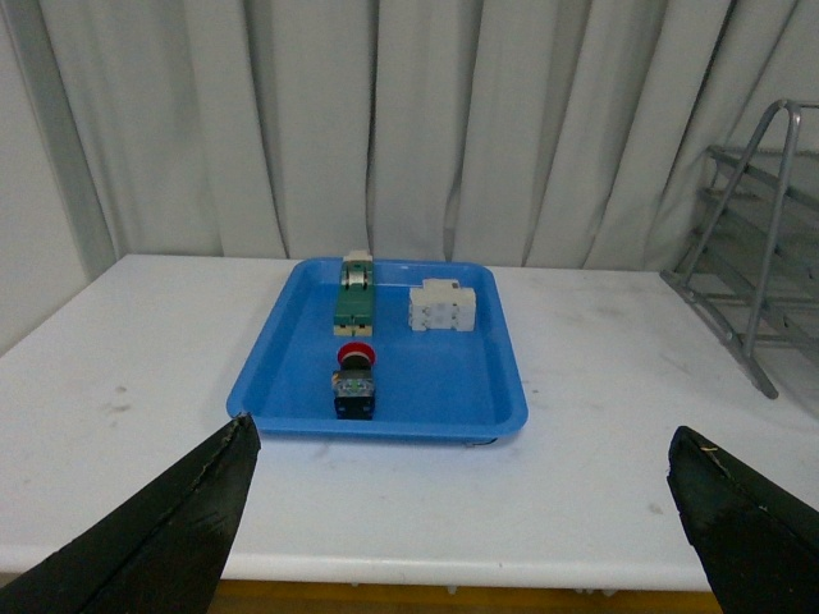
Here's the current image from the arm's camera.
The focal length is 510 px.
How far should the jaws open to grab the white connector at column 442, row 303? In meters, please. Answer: 0.075 m
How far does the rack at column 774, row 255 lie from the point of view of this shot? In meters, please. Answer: 0.536 m
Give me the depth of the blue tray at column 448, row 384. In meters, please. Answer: 0.529 m
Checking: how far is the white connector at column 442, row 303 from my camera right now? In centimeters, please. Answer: 59.1 cm
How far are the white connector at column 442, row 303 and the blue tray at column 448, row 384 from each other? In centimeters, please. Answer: 10.5 cm
